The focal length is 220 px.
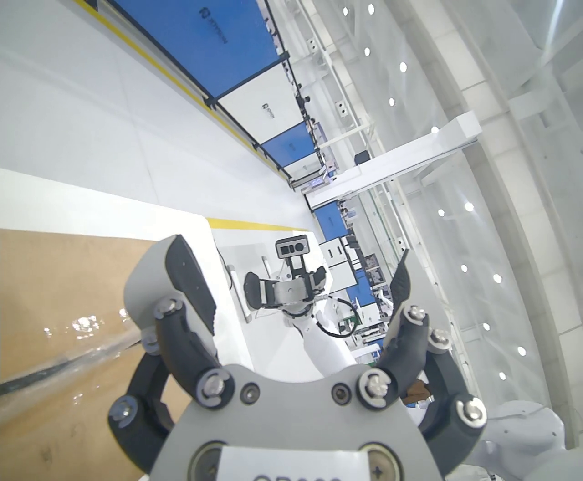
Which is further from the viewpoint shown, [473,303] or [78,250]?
[473,303]

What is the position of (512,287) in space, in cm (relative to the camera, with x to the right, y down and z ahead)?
(533.7, 116.3, 503.3)

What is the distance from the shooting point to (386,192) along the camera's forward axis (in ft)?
24.496

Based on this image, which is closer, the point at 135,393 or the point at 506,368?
the point at 135,393

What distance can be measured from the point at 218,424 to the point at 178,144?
217.8 cm

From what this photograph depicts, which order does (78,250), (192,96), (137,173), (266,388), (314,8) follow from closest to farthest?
(266,388), (78,250), (137,173), (192,96), (314,8)

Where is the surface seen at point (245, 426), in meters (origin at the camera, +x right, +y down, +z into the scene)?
(-0.013, 0.048, 0.054)

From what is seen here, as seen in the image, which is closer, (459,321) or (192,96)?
(192,96)

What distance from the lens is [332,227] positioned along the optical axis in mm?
6873

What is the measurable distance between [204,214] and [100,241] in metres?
1.670

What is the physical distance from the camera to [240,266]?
6.594 feet

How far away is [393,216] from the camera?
7.687 metres

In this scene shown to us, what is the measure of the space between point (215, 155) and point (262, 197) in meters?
1.111

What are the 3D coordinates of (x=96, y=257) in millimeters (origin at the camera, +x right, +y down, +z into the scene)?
(-208, 17, 216)

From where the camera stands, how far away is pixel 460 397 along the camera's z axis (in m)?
0.064

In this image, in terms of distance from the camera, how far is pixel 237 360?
59.6 cm

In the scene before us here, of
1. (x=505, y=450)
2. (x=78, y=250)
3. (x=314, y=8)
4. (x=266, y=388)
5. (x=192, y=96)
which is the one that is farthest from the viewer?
(x=314, y=8)

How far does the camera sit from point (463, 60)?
430.4 cm

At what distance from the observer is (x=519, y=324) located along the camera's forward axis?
5.169 m

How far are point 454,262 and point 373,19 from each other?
23.882 feet

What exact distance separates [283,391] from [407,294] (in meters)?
0.064

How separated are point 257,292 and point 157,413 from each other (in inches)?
10.85

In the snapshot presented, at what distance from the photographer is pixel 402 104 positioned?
19.122ft
